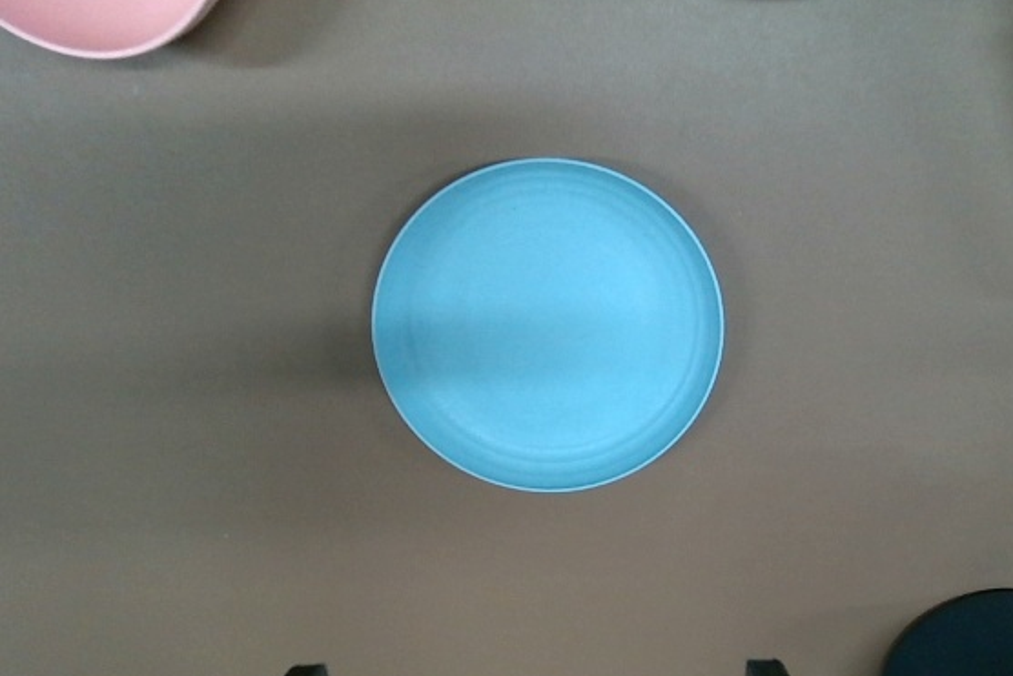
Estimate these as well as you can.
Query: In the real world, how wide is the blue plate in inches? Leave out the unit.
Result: 8.0
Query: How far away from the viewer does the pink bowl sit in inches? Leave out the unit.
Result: 12.9
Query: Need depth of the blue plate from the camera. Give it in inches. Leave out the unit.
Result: 16.4
